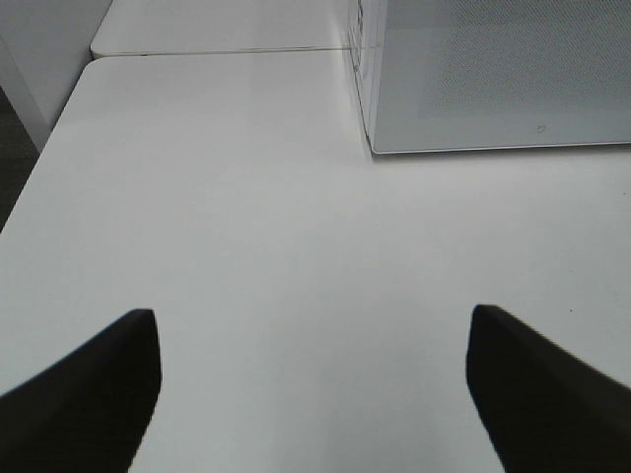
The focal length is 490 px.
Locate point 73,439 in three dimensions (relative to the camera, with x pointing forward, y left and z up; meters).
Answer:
(0.080, 0.039, -0.037)

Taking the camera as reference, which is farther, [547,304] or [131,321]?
[547,304]

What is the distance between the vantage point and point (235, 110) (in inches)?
24.08

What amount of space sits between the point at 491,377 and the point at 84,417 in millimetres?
82

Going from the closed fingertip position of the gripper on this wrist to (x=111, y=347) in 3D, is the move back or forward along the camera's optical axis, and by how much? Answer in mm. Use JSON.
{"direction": "back", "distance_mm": 25}

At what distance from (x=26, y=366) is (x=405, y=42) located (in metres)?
0.407

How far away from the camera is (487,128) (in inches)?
20.14

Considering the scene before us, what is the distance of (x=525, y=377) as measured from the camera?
9.4cm

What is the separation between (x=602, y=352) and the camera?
1.267 feet

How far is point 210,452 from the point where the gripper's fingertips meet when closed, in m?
0.263

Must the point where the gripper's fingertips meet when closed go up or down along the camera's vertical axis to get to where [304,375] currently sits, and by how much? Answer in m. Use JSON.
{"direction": "down", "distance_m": 0.091}

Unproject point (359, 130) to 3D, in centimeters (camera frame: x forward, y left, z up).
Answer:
(58.1, -5.5, 10.1)

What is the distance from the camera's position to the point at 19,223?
486mm

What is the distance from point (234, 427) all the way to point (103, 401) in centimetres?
28.3

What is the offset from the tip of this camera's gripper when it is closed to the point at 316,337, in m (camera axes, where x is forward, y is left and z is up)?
(0.275, -0.003, -0.068)

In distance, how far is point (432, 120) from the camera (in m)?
0.497

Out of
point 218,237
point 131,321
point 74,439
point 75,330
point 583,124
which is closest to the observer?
point 74,439

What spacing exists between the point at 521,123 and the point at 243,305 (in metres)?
0.338

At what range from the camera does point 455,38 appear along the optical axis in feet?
1.422

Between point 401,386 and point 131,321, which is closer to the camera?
point 131,321

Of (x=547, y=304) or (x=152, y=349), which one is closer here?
(x=152, y=349)

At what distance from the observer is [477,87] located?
1.551ft

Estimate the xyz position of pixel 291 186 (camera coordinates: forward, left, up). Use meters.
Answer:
(0.517, 0.024, 0.030)

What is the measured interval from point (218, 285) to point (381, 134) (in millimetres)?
224

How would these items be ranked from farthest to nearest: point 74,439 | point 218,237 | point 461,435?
point 218,237 > point 461,435 > point 74,439

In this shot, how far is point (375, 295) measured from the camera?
423 millimetres

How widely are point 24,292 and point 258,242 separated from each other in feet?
0.681
